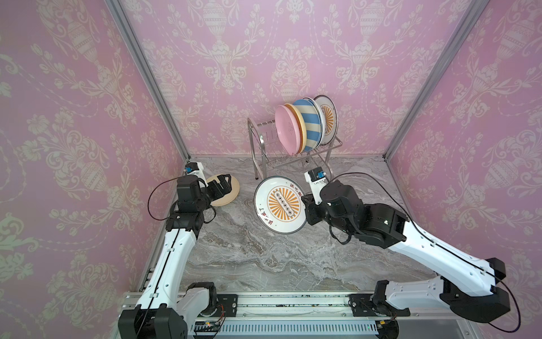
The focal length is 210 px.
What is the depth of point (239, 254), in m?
0.880
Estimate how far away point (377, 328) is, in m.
0.719
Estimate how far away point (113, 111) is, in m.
0.722
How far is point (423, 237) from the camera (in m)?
0.416
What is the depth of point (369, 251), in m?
0.881
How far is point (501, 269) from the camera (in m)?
0.400
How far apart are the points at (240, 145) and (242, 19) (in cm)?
60.6
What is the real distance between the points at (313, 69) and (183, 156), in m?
0.860
